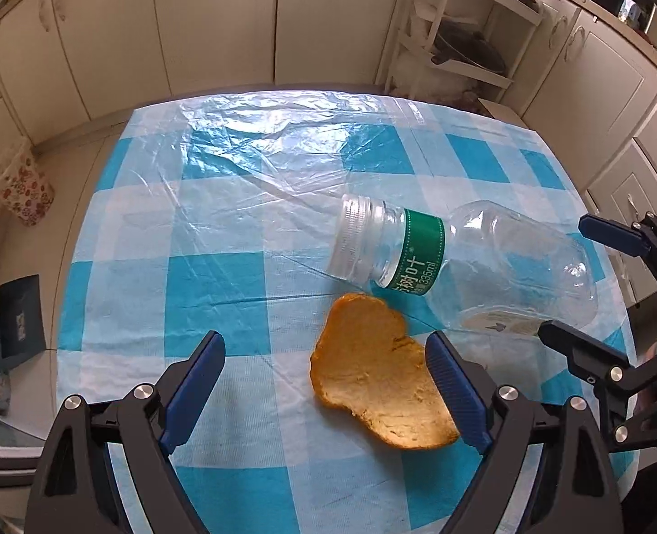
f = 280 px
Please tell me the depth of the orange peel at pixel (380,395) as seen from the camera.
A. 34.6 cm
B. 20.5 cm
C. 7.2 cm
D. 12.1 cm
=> D. 12.1 cm
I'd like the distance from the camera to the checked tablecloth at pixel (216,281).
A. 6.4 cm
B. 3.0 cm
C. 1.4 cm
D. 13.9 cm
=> D. 13.9 cm
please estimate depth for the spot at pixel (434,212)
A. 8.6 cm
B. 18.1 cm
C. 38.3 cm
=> B. 18.1 cm
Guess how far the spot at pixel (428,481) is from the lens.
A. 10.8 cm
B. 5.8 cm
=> A. 10.8 cm
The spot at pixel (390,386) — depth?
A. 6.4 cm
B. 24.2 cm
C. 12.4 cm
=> C. 12.4 cm
